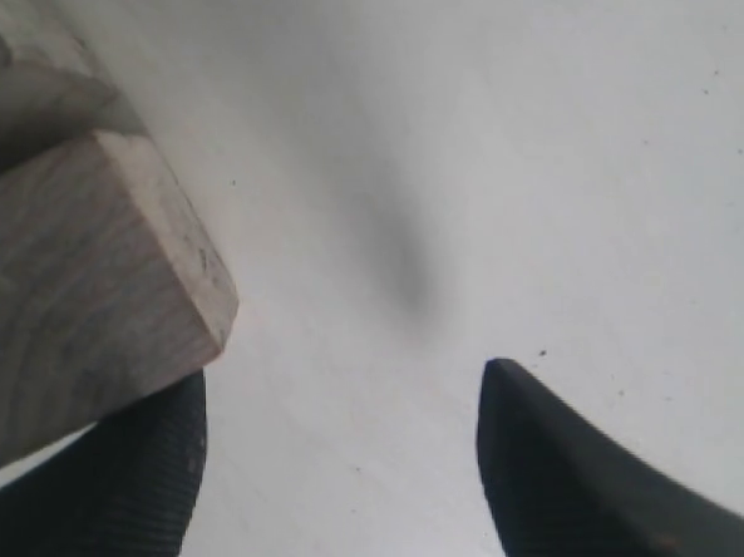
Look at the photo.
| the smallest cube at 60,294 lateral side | Left |
